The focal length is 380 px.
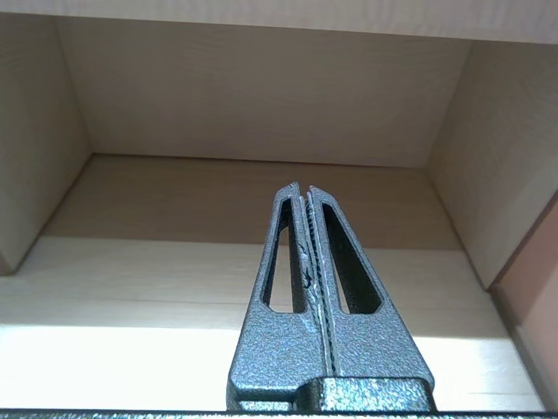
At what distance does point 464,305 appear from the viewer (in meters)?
0.92

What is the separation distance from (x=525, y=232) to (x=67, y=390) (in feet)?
3.26

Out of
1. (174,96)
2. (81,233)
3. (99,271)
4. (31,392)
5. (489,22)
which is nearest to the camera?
(489,22)

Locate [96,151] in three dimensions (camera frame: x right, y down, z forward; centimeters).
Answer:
(-62.2, -19.7, 127.3)

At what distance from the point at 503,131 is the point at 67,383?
1.10 meters

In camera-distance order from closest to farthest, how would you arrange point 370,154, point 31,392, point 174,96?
point 31,392 → point 174,96 → point 370,154

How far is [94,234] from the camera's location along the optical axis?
1017 mm

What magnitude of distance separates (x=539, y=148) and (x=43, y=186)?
1.19 metres

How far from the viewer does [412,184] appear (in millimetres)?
1259

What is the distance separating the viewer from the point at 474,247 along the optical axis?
1000 mm

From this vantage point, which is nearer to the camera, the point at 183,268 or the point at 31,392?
the point at 31,392

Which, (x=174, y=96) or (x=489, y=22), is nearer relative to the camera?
(x=489, y=22)

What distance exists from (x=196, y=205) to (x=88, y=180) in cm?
36.5

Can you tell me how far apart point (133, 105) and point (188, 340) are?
746mm

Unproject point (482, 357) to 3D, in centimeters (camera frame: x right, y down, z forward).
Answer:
(44.5, 32.3, 82.1)

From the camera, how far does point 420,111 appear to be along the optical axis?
1184 millimetres

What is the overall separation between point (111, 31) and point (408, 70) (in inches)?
33.41

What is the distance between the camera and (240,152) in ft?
4.19

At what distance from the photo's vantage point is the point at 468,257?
3.390ft

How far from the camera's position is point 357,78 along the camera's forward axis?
43.95 inches

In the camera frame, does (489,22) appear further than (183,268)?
No

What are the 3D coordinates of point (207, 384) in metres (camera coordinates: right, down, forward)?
(-0.143, 0.350, 0.748)

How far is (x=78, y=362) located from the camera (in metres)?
0.76
